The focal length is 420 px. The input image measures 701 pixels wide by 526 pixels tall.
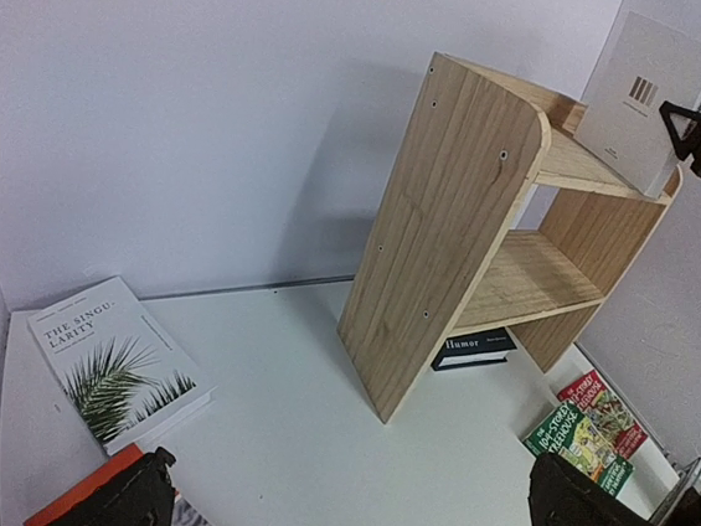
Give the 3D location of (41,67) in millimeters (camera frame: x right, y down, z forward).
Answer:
(-380, -241, 384)

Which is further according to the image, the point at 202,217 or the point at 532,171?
the point at 202,217

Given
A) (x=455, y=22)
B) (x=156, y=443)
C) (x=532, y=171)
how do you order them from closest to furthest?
1. (x=532, y=171)
2. (x=156, y=443)
3. (x=455, y=22)

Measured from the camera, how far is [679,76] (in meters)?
0.381

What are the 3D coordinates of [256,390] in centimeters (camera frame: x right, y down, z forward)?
(-13.9, 18.7, 59.2)

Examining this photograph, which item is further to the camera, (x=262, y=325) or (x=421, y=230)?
(x=262, y=325)

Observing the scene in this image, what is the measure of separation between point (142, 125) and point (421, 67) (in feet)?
1.445

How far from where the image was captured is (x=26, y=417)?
1.413ft

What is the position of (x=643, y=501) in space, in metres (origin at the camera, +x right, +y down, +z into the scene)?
(0.543, 0.442, 0.564)

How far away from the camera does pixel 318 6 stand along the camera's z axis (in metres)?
0.502

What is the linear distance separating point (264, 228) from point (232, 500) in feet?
1.446

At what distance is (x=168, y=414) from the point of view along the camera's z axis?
0.477 metres

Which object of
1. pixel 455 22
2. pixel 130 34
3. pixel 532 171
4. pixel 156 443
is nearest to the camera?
pixel 532 171

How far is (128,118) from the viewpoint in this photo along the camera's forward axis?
488 mm

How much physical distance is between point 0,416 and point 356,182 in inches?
27.02

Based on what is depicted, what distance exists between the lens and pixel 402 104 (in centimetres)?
67.3

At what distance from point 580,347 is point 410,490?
2.016 feet

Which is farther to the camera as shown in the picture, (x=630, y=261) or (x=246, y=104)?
(x=630, y=261)

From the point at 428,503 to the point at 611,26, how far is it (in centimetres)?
102.8

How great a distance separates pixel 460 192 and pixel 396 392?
0.974 ft

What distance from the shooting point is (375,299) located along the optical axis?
0.602 m

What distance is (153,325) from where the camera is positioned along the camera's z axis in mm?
578

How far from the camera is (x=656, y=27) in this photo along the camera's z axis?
0.395 metres
